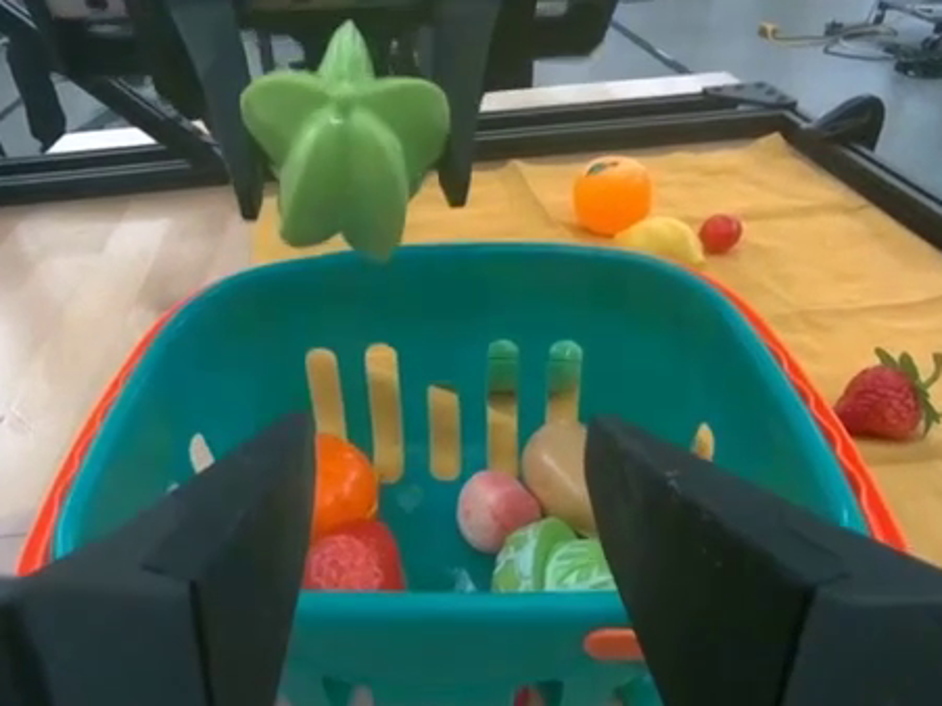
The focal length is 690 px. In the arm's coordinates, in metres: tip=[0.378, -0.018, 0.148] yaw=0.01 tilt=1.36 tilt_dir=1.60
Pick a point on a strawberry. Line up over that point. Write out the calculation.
Strawberry: at (882, 406)
Spot straight below the gripper: below the picture
Error right in the picture ≈ 0.203 m
Error up in the picture ≈ 0.162 m
Picture right, in the arm's axes = (cos(yaw), sin(yaw)) = (cos(0.01), sin(0.01)) = (1.000, 0.010)
Picture up, in the arm's axes = (-sin(yaw), cos(yaw)) = (-0.010, 1.000)
Move = error right · picture right + error up · picture up = 0.203 · (1.000, 0.010) + 0.162 · (-0.010, 1.000) = (0.201, 0.164) m
New position = tip + move = (0.378, -0.018) + (0.201, 0.164) = (0.579, 0.146) m
Length of the move = √(0.201² + 0.164²) = 0.259 m
Lined up before the move (within 0.02 m)? 0.259 ≥ 0.02, so no
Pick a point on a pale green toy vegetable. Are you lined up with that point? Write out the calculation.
Pale green toy vegetable: at (349, 128)
Spot straight below the gripper: below the picture
Error right in the picture ≈ -0.014 m
Error up in the picture ≈ 0.054 m
Picture right, in the arm's axes = (cos(yaw), sin(yaw)) = (cos(0.01), sin(0.01)) = (1.000, 0.010)
Picture up, in the arm's axes = (-sin(yaw), cos(yaw)) = (-0.010, 1.000)
Move = error right · picture right + error up · picture up = -0.014 · (1.000, 0.010) + 0.054 · (-0.010, 1.000) = (-0.015, 0.054) m
New position = tip + move = (0.378, -0.018) + (-0.015, 0.054) = (0.363, 0.036) m
Length of the move = √((-0.015)² + 0.054²) = 0.056 m
Lined up (within 0.02 m)? 0.056 ≥ 0.02, so no
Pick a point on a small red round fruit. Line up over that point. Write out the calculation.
Small red round fruit: at (719, 232)
Spot straight below the gripper: below the picture
Error right in the picture ≈ 0.195 m
Error up in the picture ≈ 0.331 m
Picture right, in the arm's axes = (cos(yaw), sin(yaw)) = (cos(0.01), sin(0.01)) = (1.000, 0.010)
Picture up, in the arm's axes = (-sin(yaw), cos(yaw)) = (-0.010, 1.000)
Move = error right · picture right + error up · picture up = 0.195 · (1.000, 0.010) + 0.331 · (-0.010, 1.000) = (0.192, 0.333) m
New position = tip + move = (0.378, -0.018) + (0.192, 0.333) = (0.570, 0.315) m
Length of the move = √(0.192² + 0.333²) = 0.384 m
Lined up before the move (within 0.02 m)? 0.384 ≥ 0.02, so no
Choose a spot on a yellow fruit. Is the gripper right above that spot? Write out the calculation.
Yellow fruit: at (661, 237)
Spot straight below the gripper: below the picture
Error right in the picture ≈ 0.144 m
Error up in the picture ≈ 0.298 m
Picture right, in the arm's axes = (cos(yaw), sin(yaw)) = (cos(0.01), sin(0.01)) = (1.000, 0.010)
Picture up, in the arm's axes = (-sin(yaw), cos(yaw)) = (-0.010, 1.000)
Move = error right · picture right + error up · picture up = 0.144 · (1.000, 0.010) + 0.298 · (-0.010, 1.000) = (0.141, 0.299) m
New position = tip + move = (0.378, -0.018) + (0.141, 0.299) = (0.519, 0.281) m
Length of the move = √(0.141² + 0.299²) = 0.331 m
Lined up (within 0.02 m)? 0.331 ≥ 0.02, so no
